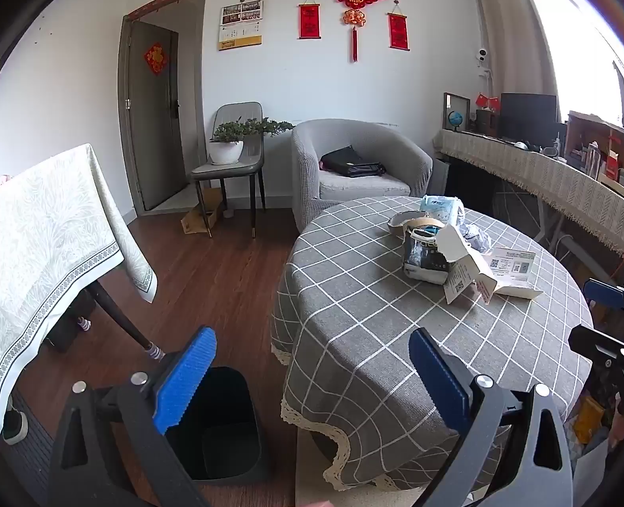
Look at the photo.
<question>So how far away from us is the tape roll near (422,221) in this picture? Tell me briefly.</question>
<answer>The z-distance from the camera to the tape roll near (422,221) is 29.7 centimeters.</answer>
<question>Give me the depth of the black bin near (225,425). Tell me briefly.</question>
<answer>The black bin near (225,425) lies at roughly 50.9 centimeters from the camera.</answer>
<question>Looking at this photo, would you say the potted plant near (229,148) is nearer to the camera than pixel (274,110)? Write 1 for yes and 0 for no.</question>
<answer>1</answer>
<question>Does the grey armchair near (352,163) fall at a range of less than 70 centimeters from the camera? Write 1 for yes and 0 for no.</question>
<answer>0</answer>
